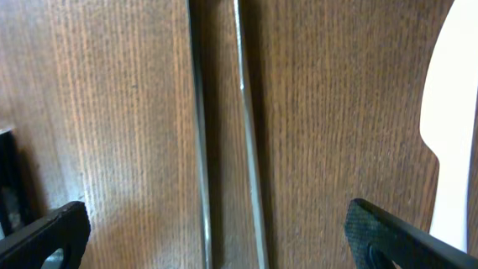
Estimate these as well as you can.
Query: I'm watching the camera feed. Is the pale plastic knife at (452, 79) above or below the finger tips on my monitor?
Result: above
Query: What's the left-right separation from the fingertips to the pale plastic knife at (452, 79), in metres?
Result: right: 0.109 metres
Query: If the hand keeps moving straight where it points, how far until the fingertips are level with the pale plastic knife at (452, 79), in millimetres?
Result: 50 millimetres
